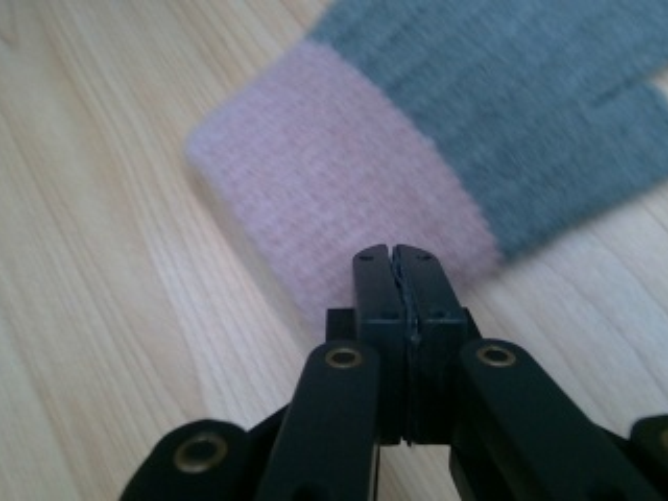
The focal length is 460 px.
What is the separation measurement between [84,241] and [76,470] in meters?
0.065

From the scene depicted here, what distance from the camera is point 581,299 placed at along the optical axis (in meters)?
0.119

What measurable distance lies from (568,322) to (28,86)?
18.5 centimetres

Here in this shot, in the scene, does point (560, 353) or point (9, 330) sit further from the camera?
point (9, 330)

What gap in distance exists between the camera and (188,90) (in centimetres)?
14.7

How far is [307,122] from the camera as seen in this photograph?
138mm

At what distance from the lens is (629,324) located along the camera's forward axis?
11.6 cm

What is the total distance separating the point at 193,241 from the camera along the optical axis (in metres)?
0.136

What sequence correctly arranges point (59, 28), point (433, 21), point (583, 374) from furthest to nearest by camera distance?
point (59, 28)
point (433, 21)
point (583, 374)

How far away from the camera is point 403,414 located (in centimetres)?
7.6

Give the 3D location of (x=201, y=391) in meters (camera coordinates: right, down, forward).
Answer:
(-0.037, 0.039, 0.127)

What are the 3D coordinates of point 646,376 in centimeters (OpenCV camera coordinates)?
(8.1, 3.3, 11.3)

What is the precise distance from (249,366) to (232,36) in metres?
0.105

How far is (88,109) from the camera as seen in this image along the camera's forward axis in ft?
0.493

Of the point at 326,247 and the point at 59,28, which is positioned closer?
the point at 326,247

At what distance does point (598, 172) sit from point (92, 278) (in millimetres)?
149

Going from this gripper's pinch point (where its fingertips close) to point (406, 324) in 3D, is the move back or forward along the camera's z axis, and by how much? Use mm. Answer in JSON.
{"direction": "back", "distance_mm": 37}

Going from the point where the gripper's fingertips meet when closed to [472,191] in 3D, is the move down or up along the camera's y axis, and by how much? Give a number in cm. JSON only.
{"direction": "up", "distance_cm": 2.3}

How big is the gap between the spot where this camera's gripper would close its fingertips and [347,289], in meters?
0.014

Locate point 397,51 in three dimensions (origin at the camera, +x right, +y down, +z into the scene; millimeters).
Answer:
(20, -61, 138)

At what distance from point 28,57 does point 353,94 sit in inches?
4.46

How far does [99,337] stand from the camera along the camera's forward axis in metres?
0.134

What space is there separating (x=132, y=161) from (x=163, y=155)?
0.010 metres

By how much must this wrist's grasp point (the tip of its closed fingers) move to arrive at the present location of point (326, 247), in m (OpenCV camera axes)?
(-0.015, -0.007, 0.018)

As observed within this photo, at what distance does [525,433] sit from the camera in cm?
5.3

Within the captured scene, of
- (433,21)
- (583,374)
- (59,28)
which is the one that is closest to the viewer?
(583,374)

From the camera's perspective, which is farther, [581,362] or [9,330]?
[9,330]
